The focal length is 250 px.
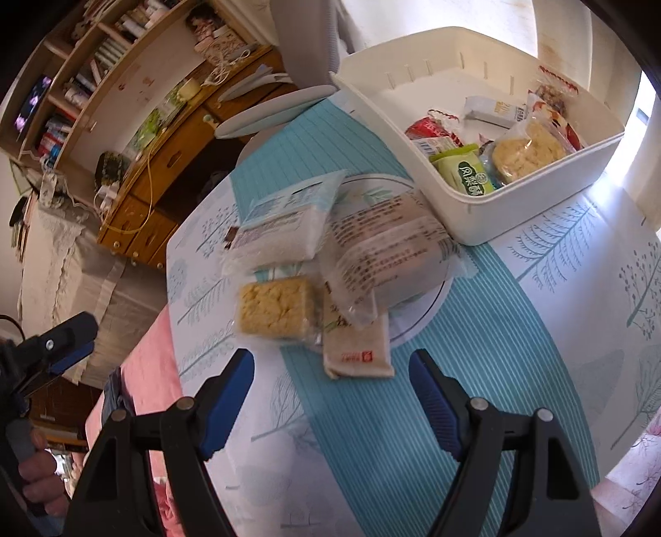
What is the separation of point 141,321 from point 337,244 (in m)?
1.57

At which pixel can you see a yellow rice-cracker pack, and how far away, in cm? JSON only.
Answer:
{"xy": [279, 310], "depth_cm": 23.6}

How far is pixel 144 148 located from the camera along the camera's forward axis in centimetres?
88.6

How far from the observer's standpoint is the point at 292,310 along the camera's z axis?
23.0 centimetres

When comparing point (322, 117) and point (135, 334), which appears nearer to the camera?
point (322, 117)

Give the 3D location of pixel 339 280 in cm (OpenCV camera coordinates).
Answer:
(0.7, -0.3, 19.3)

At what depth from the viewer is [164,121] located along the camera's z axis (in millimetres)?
937

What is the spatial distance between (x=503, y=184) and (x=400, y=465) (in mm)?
258

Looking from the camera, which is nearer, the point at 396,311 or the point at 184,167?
the point at 396,311

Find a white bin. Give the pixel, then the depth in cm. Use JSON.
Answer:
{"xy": [533, 198], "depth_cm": 13.9}

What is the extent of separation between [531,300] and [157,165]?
118.3 centimetres

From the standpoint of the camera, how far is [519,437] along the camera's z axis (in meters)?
0.06

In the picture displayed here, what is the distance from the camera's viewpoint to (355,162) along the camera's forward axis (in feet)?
0.96

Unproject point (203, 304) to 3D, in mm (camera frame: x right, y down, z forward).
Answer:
(-188, 29, 339)

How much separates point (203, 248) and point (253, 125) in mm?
230

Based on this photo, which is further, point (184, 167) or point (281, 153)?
point (184, 167)

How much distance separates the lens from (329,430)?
0.21 m

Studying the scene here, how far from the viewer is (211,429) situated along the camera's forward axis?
6.5 centimetres

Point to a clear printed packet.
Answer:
(384,248)

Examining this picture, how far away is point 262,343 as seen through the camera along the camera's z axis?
0.27 meters

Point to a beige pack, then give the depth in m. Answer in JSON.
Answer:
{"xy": [357, 345], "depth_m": 0.208}
